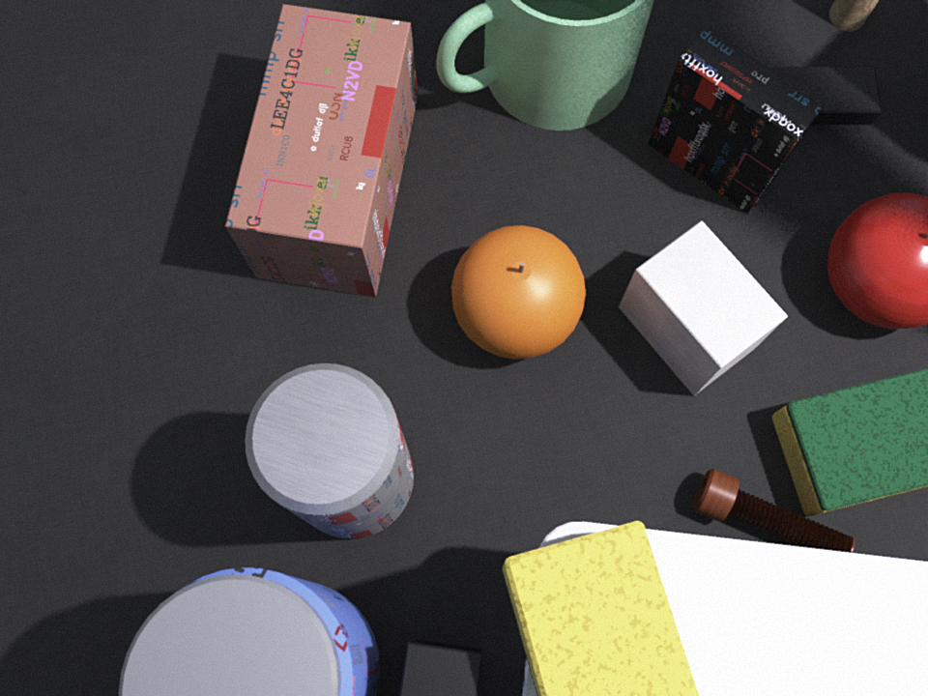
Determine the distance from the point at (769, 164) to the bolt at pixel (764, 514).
7.3 inches

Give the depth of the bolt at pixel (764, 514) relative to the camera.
19.9 inches

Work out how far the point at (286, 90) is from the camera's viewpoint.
20.0 inches

